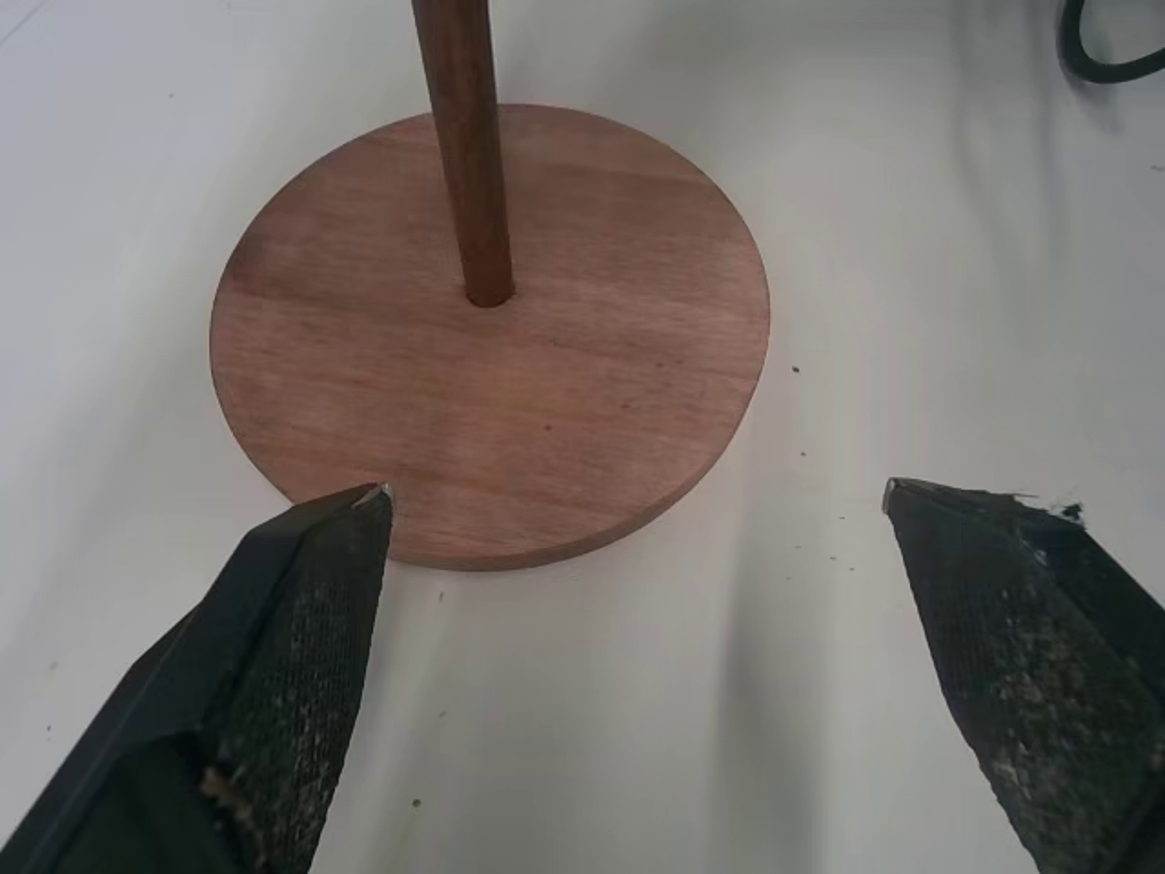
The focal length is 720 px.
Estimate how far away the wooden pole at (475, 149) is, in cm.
13.9
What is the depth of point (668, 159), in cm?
20.1
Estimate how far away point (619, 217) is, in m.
0.191
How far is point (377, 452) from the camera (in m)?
0.160
